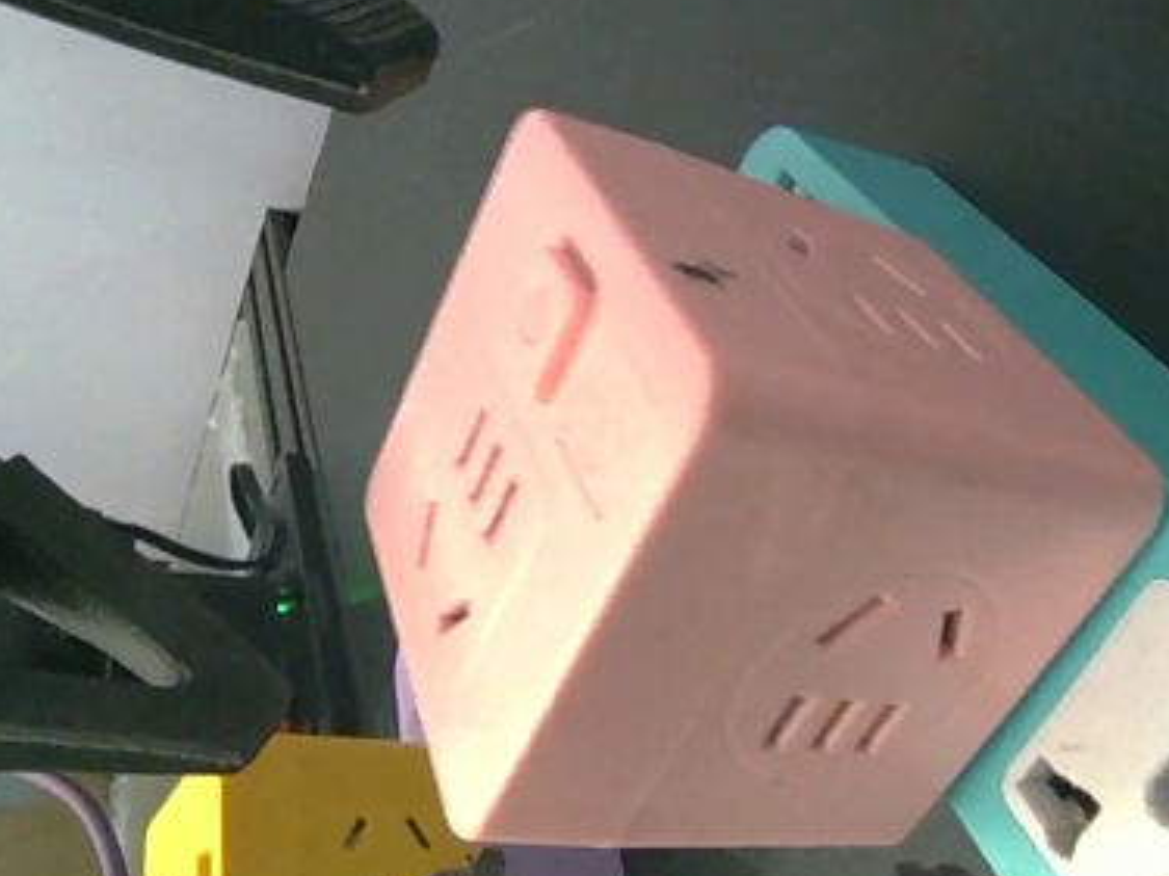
(1) Suppose the pink socket cube located at (x=746, y=515) is to be moved into the yellow cube adapter's column of the photo. Is the needed shift toward the left?
Solution: yes
(2) If this scene were split into depth-ordered layers for compositing, would the layer for the yellow cube adapter sit below the layer for the pink socket cube located at (x=746, y=515)?
Solution: yes
(3) Along the camera's left-right direction, which way would the yellow cube adapter have to move to get closer to the pink socket cube located at (x=746, y=515): right or left?
Solution: right
(4) If the photo is trimmed a little at a time from the top, which of the yellow cube adapter or the pink socket cube located at (x=746, y=515) gets cut off first?
Solution: the pink socket cube
(5) Cropping away the upper part of the picture bit by bit, which of the yellow cube adapter or the pink socket cube located at (x=746, y=515) is the last to remain?
Solution: the yellow cube adapter
